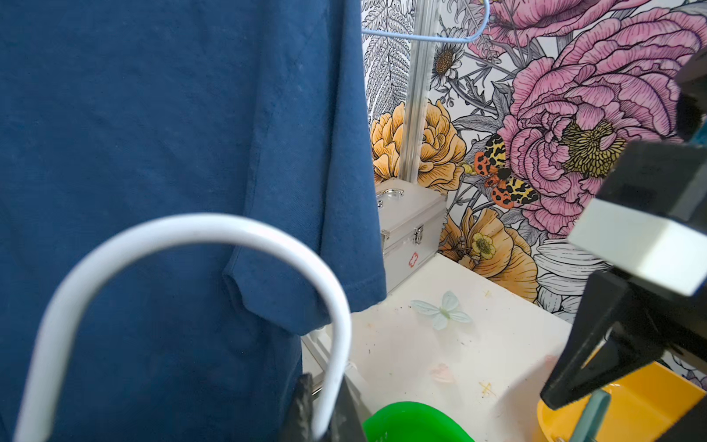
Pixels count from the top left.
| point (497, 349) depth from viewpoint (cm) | 56.6 |
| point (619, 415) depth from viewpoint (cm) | 47.2 |
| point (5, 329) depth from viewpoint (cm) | 20.6 |
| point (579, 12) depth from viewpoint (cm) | 53.4 |
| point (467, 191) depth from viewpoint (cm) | 77.5 |
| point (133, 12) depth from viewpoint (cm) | 16.5 |
